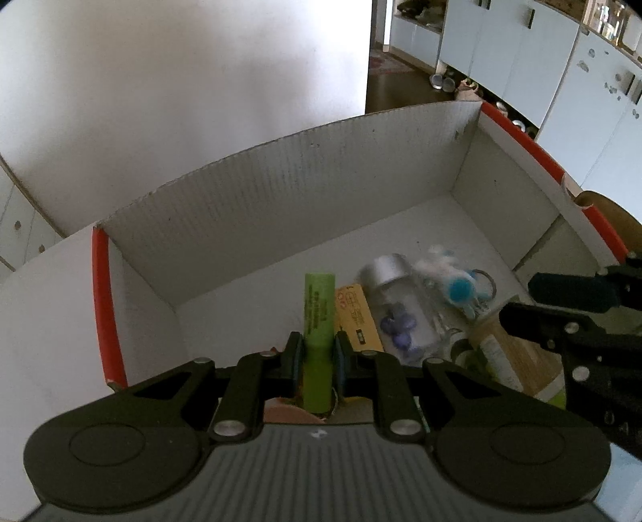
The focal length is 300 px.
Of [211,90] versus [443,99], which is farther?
[443,99]

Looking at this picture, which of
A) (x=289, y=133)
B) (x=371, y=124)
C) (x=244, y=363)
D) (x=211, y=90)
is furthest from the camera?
(x=289, y=133)

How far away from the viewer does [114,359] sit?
9.7 centimetres

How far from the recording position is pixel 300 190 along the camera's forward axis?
18.6 centimetres

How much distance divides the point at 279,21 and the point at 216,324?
2.965 feet

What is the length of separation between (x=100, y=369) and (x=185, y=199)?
0.569 feet

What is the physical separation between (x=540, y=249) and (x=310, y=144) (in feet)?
0.620

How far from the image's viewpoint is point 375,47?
2260mm

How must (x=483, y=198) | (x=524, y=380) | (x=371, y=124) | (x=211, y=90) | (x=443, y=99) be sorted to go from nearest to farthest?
(x=524, y=380) → (x=371, y=124) → (x=483, y=198) → (x=211, y=90) → (x=443, y=99)

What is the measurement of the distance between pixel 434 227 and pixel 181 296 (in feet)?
0.718

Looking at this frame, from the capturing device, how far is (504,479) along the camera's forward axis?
37 millimetres

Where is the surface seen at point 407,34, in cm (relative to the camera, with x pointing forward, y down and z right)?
(192.6, -200.1, 77.2)

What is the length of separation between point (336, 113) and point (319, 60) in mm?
256

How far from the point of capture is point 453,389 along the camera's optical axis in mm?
72

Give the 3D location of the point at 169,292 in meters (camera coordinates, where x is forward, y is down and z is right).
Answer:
(0.200, 0.018, -0.107)

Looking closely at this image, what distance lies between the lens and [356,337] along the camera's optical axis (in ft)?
0.572

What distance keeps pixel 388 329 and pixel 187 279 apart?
0.472 ft

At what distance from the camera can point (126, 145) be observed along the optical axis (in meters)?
0.768

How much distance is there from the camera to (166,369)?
0.148 m

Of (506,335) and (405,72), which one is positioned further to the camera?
(405,72)

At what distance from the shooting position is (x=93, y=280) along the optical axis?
11.3 centimetres

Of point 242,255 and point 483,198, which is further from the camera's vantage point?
point 483,198

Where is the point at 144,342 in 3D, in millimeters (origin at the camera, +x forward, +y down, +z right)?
(134, 39, -89)
